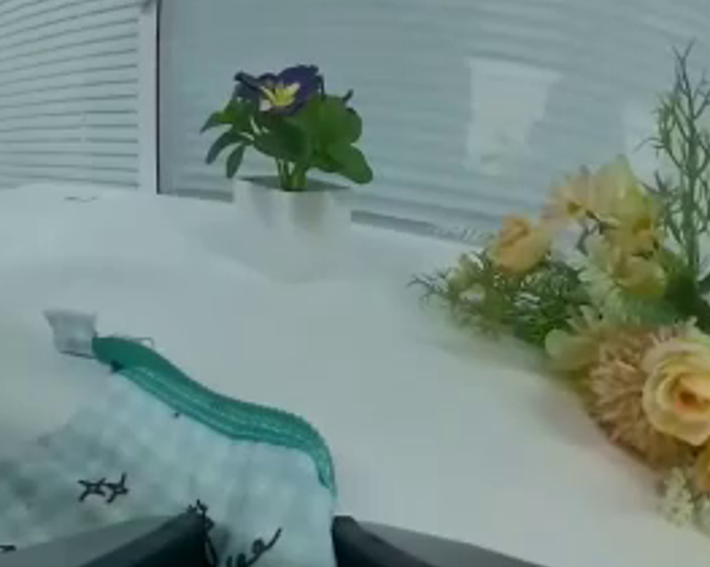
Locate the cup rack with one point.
not in frame
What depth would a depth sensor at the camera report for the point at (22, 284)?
22.8 cm
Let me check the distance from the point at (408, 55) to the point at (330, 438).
43.9 cm
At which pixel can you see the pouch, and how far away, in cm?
(112, 452), 11.4 cm
